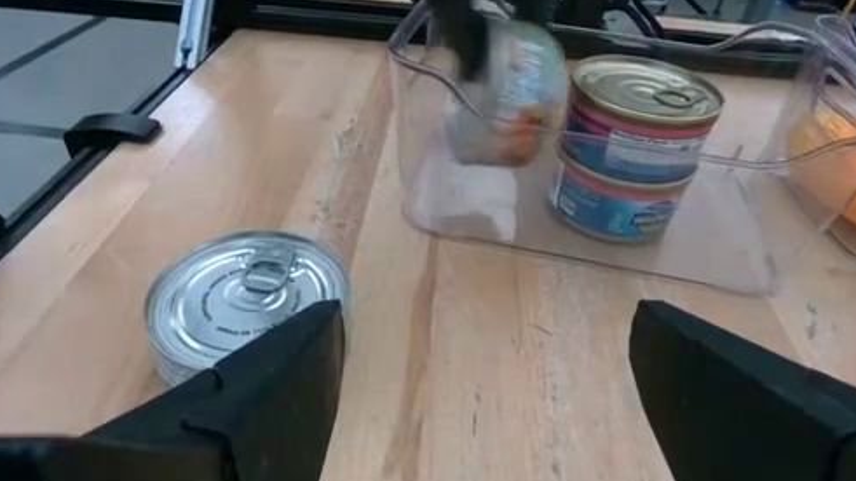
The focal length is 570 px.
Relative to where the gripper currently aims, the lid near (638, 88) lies 11.1cm right and 1.5cm up.
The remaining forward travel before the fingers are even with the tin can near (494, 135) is 21.3cm.
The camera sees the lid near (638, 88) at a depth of 33.0cm.
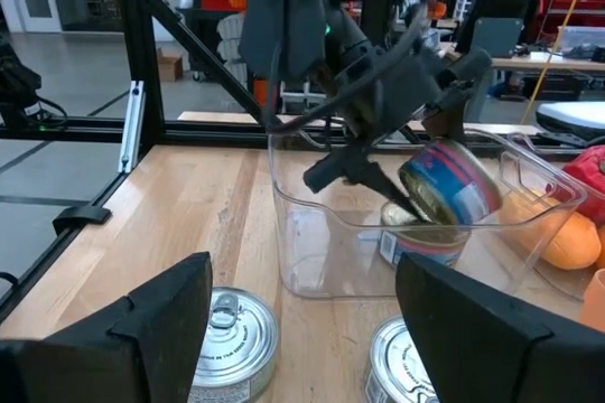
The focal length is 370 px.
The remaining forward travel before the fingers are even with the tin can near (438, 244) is 15.9cm.
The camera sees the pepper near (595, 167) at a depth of 34.6cm.
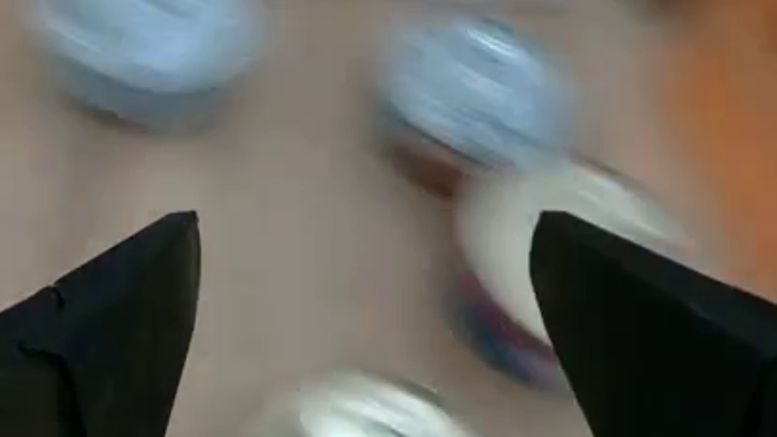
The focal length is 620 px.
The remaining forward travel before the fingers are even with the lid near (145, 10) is 16.0cm.
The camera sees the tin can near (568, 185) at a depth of 23.3cm.
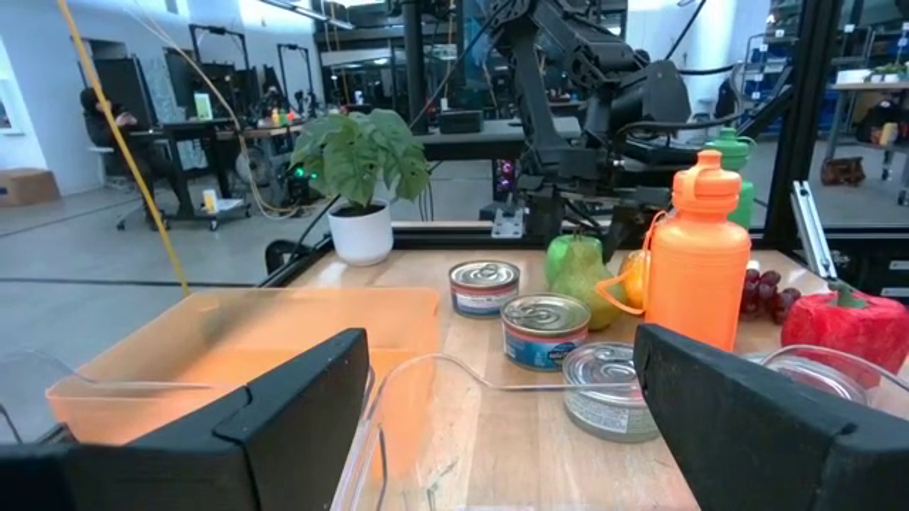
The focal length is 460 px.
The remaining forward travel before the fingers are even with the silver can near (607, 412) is 17.5cm.
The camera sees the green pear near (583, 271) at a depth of 47.2cm.
